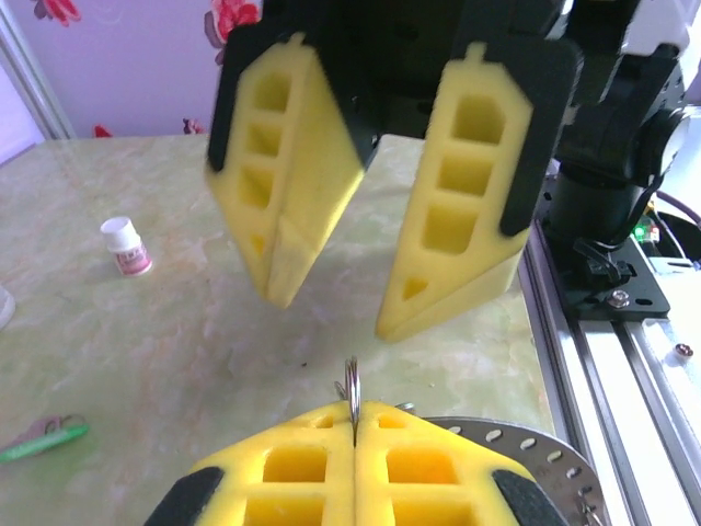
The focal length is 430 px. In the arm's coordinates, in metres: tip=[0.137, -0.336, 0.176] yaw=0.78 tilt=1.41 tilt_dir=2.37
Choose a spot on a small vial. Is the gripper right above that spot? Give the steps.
Small vial: at (125, 243)
Going straight down, the gripper lands at: (355, 397)
Gap right in the picture ≈ -0.221 m
Gap up in the picture ≈ 0.249 m
Picture right, in the arm's axes = (cos(yaw), sin(yaw)) = (cos(0.78), sin(0.78)) = (0.711, 0.703)
Picture up, in the arm's axes = (-sin(yaw), cos(yaw)) = (-0.703, 0.711)
Move = gap right * picture right + gap up * picture up = -0.221 * (0.711, 0.703) + 0.249 * (-0.703, 0.711) = (-0.332, 0.022) m
Goal = tip + move = (0.137, -0.336) + (-0.332, 0.022) = (-0.195, -0.314) m
Length of the move = sqrt((-0.332)^2 + 0.022^2) = 0.333 m
Lined up (within 0.02 m)? 0.333 >= 0.02, so no
